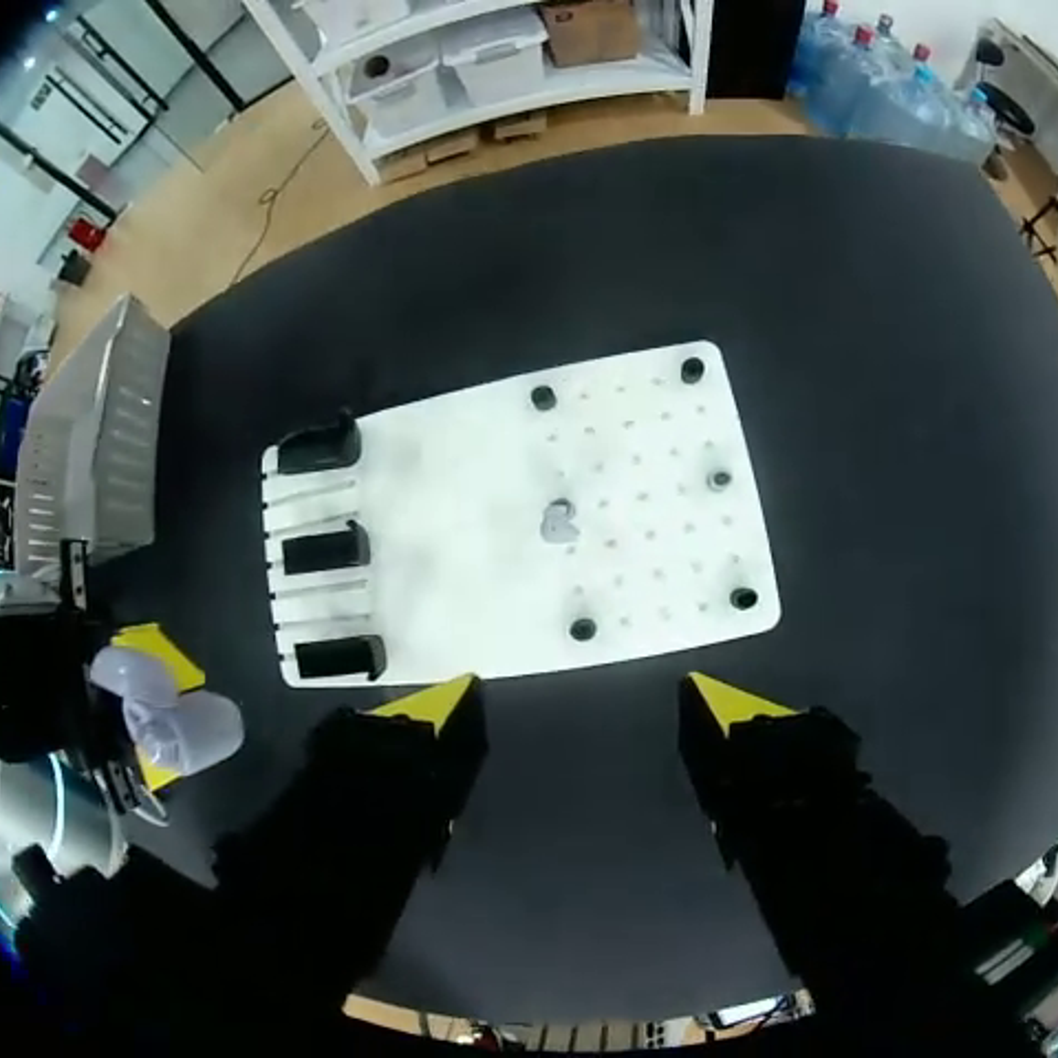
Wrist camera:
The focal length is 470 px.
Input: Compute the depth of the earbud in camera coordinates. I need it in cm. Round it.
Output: The earbud has a depth from the camera of 22 cm.
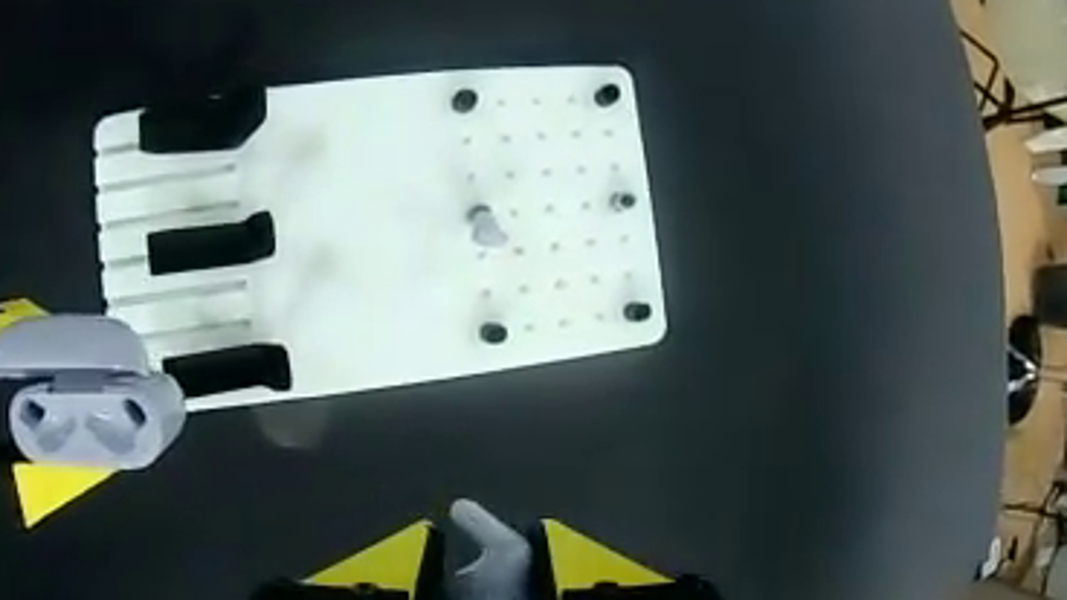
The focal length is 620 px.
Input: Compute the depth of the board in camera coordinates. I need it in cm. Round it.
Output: The board has a depth from the camera of 32 cm.
